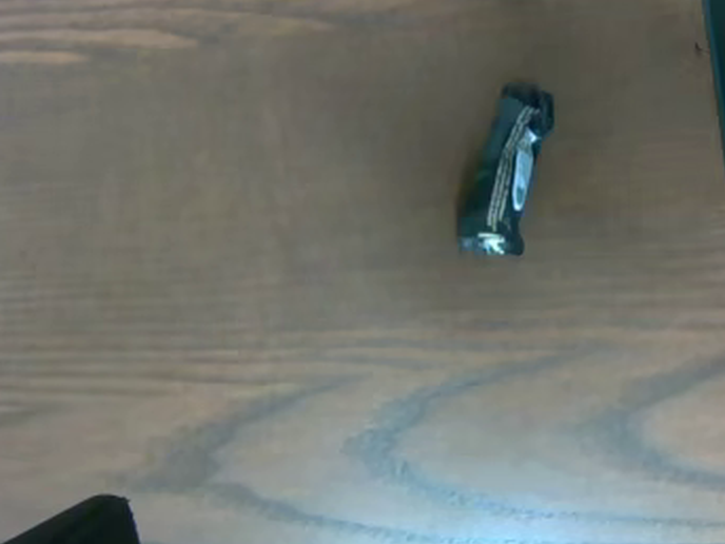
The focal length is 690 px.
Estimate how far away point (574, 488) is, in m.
0.32
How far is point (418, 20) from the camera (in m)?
0.35
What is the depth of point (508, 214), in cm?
31.5
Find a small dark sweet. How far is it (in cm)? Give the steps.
Position in the image: (498, 190)
Endpoints: (485, 253), (526, 85)
Span in pixels = sqrt((526 - 485)^2 + (253 - 85)^2) = 173 px
Actual span: about 8.3 cm
Distance = focal length * actual span / span in pixels = 690 * 8.3 / 173 = 33.1 cm
